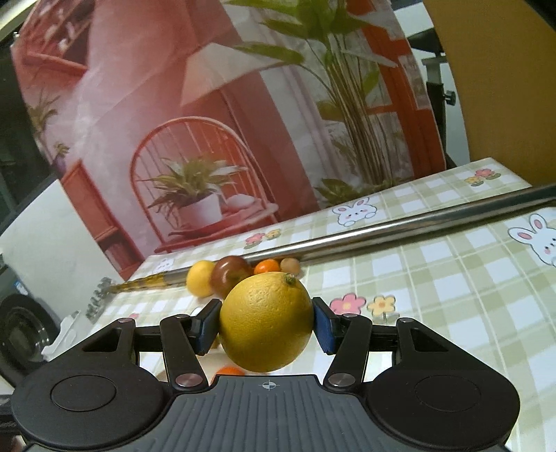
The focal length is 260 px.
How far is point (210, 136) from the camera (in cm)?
63.8
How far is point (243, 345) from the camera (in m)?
0.110
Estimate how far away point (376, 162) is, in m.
0.610
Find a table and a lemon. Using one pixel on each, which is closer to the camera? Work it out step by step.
Table: pixel (434, 278), depth ≈ 23.8 cm
Lemon: pixel (199, 278), depth ≈ 38.3 cm
Compare the depths: 23.8 < 38.3
Answer: table
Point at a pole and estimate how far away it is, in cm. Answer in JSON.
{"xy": [400, 229], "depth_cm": 30.1}
